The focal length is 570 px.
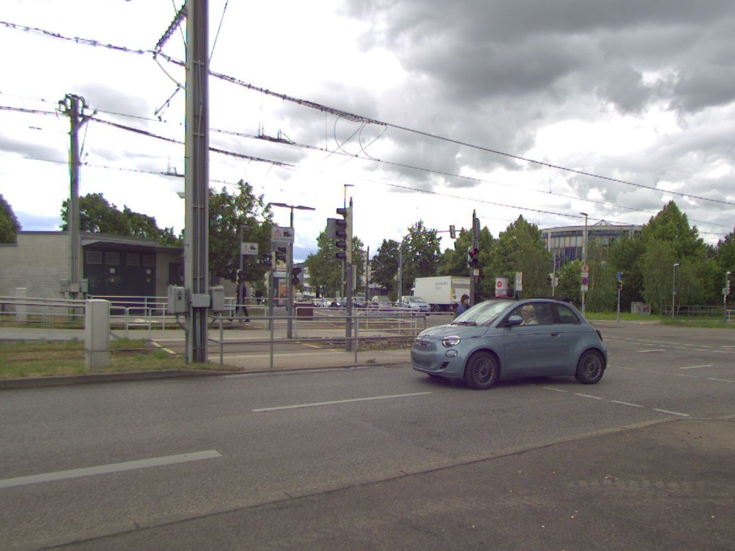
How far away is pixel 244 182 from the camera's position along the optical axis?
3334 centimetres

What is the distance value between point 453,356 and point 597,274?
49.7m

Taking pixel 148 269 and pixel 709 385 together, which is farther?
pixel 148 269

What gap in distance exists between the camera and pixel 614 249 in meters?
67.0

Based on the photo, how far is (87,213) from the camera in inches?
1952

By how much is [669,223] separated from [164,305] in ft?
217

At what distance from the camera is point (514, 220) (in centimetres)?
6334

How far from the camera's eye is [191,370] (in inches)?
400

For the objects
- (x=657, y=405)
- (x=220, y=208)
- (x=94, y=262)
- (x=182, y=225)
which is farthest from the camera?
(x=220, y=208)

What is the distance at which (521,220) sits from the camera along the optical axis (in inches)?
2486

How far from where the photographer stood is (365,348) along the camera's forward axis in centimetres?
1462

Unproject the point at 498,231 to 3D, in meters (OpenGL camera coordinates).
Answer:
(17.65, 5.56, -76.41)

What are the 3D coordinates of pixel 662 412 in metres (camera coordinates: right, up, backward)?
(3.85, -1.71, -7.29)

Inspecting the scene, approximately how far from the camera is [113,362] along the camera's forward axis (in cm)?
1035

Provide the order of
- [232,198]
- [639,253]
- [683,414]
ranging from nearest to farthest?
1. [683,414]
2. [232,198]
3. [639,253]

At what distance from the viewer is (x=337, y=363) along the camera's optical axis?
11653mm

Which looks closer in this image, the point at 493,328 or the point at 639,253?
the point at 493,328

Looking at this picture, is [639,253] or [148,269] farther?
[639,253]

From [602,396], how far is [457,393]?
2.13 metres

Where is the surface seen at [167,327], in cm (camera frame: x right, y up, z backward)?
(-666, -167, -1907)

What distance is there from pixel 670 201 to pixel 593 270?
19.0 meters

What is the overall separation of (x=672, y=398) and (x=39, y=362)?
1075 cm

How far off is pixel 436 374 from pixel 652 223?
212ft
